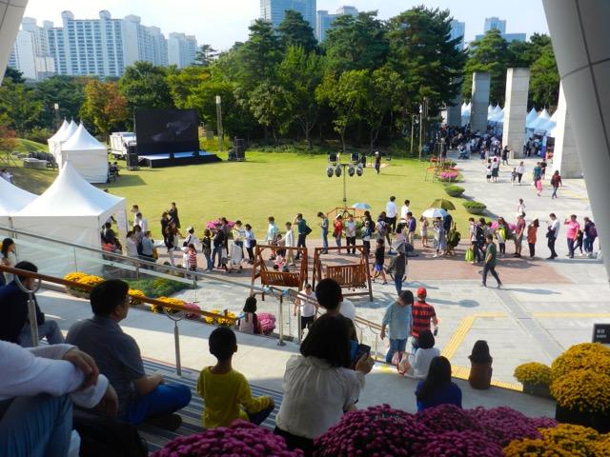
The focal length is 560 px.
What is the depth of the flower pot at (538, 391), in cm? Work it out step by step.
Edges: (522, 388), (550, 392)
Physical size: about 34.1 cm
Size in pixels = sqrt((550 - 522)^2 + (392 - 388)^2) = 28 px
Distance from the camera = focal length * physical size / size in pixels = 560 * 34.1 / 28 = 682.0 cm
